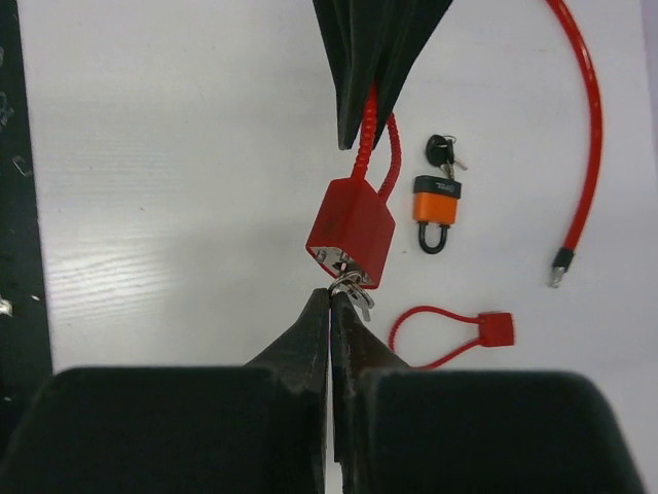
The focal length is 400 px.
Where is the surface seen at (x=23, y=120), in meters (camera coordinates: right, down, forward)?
(-0.228, -0.096, 0.293)

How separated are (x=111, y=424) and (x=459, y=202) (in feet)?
1.36

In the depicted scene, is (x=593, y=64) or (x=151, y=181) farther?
(x=593, y=64)

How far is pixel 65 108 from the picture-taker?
29.0 cm

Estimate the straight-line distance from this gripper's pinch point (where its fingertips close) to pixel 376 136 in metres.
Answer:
0.08

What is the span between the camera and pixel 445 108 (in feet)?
1.35

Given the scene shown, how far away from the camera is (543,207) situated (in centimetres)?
45.6

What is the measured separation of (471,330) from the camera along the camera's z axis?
1.356ft

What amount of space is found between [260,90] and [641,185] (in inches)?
19.69

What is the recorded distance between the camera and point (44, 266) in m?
0.28

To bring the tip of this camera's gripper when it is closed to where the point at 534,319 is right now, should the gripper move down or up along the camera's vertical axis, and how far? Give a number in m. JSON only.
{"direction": "down", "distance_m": 0.057}

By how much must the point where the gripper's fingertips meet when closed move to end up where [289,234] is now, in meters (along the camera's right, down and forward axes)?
(-0.037, -0.034, 0.198)

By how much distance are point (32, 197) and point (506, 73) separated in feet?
1.53

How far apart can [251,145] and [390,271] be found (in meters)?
0.17

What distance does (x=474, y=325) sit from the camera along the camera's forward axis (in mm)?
415

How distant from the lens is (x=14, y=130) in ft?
0.95

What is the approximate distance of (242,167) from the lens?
1.098 ft

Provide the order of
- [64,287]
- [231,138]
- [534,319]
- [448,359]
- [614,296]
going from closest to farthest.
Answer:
1. [64,287]
2. [231,138]
3. [448,359]
4. [534,319]
5. [614,296]

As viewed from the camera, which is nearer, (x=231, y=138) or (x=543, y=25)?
(x=231, y=138)

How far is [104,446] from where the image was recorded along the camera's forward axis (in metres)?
0.03

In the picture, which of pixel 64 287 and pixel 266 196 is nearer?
pixel 64 287

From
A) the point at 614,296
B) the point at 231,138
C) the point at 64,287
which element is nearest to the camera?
the point at 64,287

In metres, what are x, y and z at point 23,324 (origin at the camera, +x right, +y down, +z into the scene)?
(-0.226, 0.053, 0.290)

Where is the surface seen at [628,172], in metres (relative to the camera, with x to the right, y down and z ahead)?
(0.381, -0.102, 0.512)

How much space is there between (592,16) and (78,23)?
56.6 cm

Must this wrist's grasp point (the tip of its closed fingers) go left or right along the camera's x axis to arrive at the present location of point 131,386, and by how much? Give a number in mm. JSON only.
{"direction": "left", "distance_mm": 16}

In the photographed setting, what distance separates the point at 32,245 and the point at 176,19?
207 millimetres
